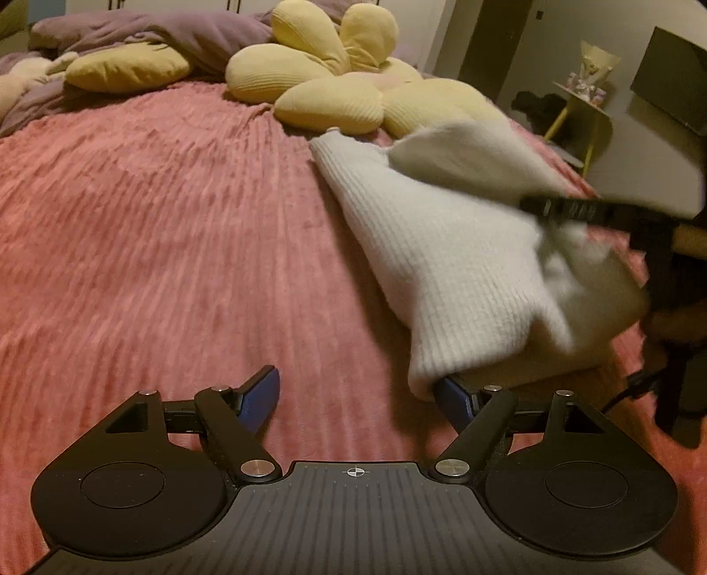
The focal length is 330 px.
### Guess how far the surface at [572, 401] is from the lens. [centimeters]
7.9cm

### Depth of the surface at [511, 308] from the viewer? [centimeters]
13.7cm

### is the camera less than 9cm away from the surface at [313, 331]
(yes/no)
No

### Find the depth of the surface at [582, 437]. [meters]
0.061m

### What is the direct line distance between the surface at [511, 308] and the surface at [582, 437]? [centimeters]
8.2cm

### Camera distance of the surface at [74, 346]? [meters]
0.152m

